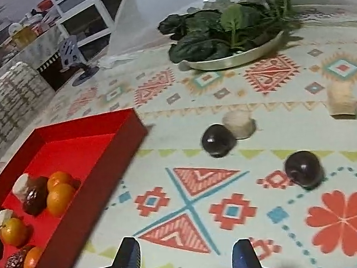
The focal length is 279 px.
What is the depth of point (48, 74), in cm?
147.6
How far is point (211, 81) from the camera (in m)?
0.363
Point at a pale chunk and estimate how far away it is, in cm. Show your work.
Location: (239, 125)
Edge pixels: (229, 112), (252, 135)
Size in pixels = √((252 − 229)² + (135 − 112)²) = 33 px
Actual size ≈ 3.1 cm
Distance = focal length × actual size / size in pixels = 279 × 3.1 / 33 = 26.2 cm
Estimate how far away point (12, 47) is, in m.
1.313
